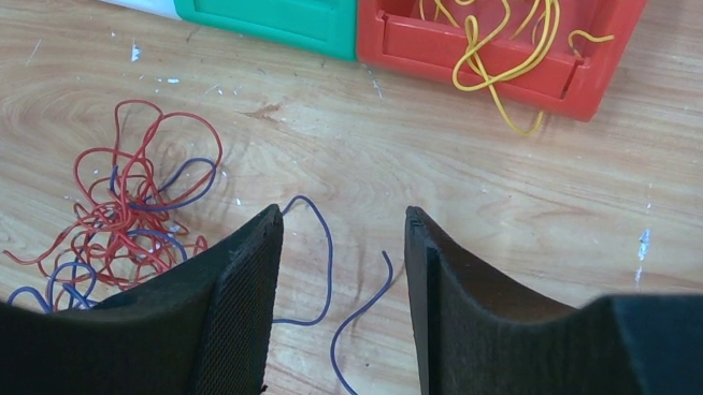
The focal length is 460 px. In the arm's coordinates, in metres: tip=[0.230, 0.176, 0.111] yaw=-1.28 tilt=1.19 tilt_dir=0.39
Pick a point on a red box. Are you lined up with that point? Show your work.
Red box: at (410, 45)
Where the gripper would land if lowered straight down: (398, 252)
Offset right in the image ≈ 0.016 m
Offset up in the image ≈ 0.095 m
Image right, in the arm's axes = (cos(yaw), sin(yaw)) = (cos(-1.28), sin(-1.28)) = (0.287, -0.958)
Image up, in the arm's axes = (-sin(yaw), cos(yaw)) = (0.958, 0.287)
Move = offset right * image right + offset up * image up = 0.016 * (0.287, -0.958) + 0.095 * (0.958, 0.287) = (0.096, 0.012) m
New position = tip + move = (0.230, 0.176) + (0.096, 0.012) = (0.326, 0.188) m
Length of the move = sqrt(0.096^2 + 0.012^2) = 0.097 m
Lined up (within 0.02 m)? 0.097 >= 0.02, so no
